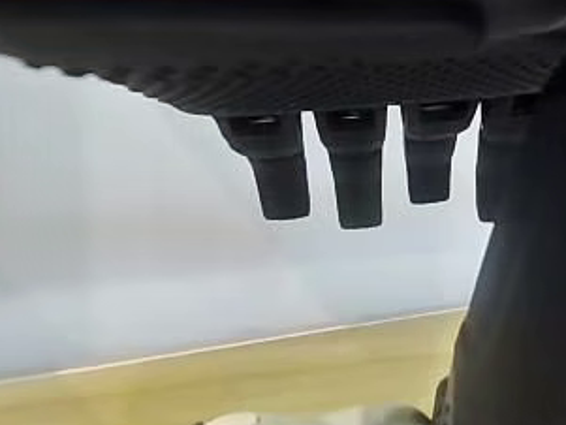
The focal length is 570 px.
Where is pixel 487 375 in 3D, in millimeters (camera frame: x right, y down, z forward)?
(27, 21, 73)

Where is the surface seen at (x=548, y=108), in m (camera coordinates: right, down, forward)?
(0.030, -0.012, 0.060)

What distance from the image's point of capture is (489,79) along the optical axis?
75 mm

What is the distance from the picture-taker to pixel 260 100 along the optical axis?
0.087 meters

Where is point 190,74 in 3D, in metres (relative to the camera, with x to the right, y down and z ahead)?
(-0.012, -0.018, 0.077)

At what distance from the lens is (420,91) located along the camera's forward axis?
8.0 cm

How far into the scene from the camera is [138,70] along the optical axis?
7.4 centimetres

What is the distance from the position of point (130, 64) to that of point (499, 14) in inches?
1.72

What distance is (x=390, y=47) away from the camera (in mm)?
66

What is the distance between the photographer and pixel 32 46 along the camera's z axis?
0.066m

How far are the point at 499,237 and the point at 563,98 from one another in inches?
0.78

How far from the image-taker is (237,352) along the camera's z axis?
218mm

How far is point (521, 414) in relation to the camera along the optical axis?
0.227 ft

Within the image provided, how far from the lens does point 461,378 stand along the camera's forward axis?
0.080 meters
